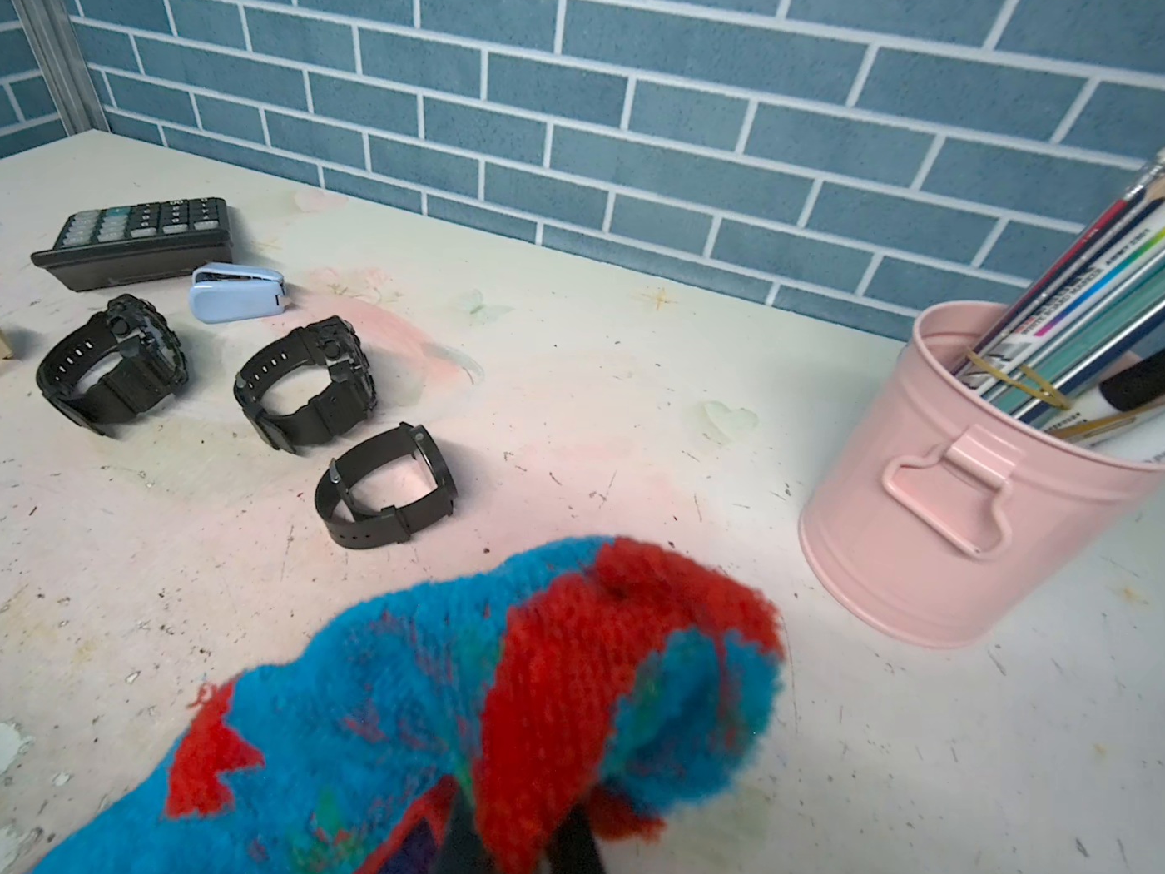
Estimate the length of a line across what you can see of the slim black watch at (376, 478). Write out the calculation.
True size: about 5.7 cm
Opposite edges: (358, 444), (410, 538)
Size in the image = sqrt((410 - 358)^2 + (538 - 444)^2) = 107 px
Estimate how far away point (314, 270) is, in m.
0.457
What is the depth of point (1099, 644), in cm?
27.0
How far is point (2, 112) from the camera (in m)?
0.587
